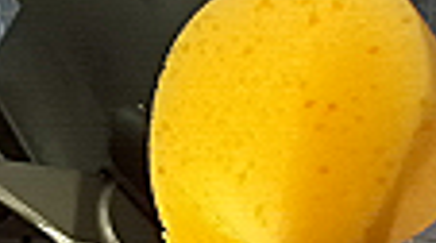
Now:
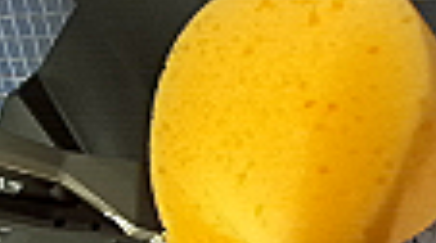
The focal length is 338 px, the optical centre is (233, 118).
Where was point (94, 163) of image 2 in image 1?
[29, 172]
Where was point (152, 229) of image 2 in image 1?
[87, 240]
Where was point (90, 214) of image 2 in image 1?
[21, 226]
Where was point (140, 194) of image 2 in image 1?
[79, 204]
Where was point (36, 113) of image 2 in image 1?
out of view
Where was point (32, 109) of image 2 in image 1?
out of view
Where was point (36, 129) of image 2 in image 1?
out of view
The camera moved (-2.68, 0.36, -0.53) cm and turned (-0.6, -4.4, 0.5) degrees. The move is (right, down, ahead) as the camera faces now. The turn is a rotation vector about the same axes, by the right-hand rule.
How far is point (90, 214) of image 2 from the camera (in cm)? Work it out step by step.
Match in image 1: (21, 226)
Lens distortion: small
With the camera's turn undone = (21, 226) rotated by (0.6, 4.4, -0.5) degrees = (57, 219)
Disparity in x = 57 - 90 = -33 px
Pixels from centre = 57 - 233 = -176 px
Depth = (focal length * move right - pixels from centre * move ahead) / disparity = (338 * (-2.68) - (-176) * (-0.53)) / (-33) = (-905.84 - 93.28) / (-33) = -999.12 / (-33) = 30.3 cm
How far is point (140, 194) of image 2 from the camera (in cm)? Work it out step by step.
Match in image 1: (79, 204)
Lens distortion: small
With the camera's turn undone = (79, 204) rotated by (0.6, 4.4, -0.5) degrees = (110, 199)
Disparity in x = 110 - 140 = -30 px
Pixels from centre = 110 - 233 = -123 px
Depth = (focal length * move right - pixels from centre * move ahead) / disparity = (338 * (-2.68) - (-123) * (-0.53)) / (-30) = (-905.84 - 65.19) / (-30) = -971.03 / (-30) = 32.4 cm
